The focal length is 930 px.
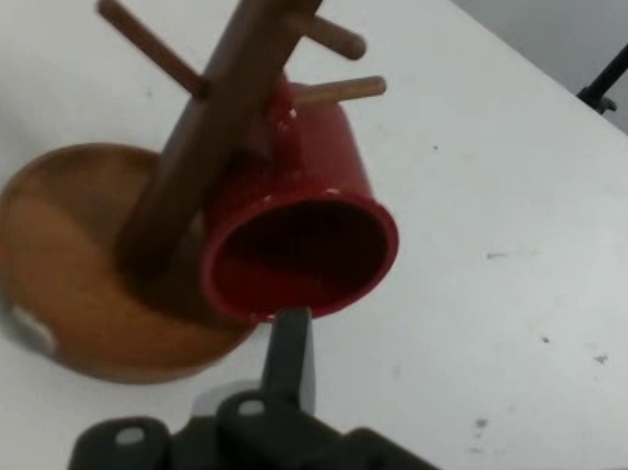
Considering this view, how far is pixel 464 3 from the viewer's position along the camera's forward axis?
1262 millimetres

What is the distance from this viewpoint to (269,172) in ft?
1.417

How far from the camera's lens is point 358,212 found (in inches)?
18.62

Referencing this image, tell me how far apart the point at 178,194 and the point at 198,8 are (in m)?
0.273

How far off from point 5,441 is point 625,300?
0.458 meters

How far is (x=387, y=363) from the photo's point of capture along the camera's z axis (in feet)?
1.787

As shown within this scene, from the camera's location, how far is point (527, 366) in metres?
0.595

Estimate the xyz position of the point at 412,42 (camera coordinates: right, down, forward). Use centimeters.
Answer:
(8.4, -16.5, 78.5)

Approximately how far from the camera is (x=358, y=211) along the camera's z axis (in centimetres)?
47.2

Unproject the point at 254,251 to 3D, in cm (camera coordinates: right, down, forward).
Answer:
(-3.2, 0.9, 49.2)

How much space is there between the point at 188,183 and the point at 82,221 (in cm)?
8.2

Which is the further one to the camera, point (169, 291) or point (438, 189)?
point (438, 189)

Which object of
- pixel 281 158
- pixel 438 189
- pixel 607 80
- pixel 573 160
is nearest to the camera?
pixel 281 158

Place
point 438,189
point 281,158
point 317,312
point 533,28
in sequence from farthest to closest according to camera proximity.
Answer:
point 533,28 > point 438,189 > point 317,312 > point 281,158

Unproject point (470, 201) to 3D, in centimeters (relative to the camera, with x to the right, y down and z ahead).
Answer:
(11.6, -2.4, 68.1)

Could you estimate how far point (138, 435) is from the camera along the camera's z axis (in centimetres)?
13.5

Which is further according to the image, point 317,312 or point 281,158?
point 317,312

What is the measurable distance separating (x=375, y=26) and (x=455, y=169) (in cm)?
15.6

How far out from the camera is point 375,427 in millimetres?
512

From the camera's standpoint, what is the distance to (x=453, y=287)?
612 mm

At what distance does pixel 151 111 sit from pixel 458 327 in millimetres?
239

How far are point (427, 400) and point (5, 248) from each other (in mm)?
247

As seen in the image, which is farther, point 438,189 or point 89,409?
point 438,189
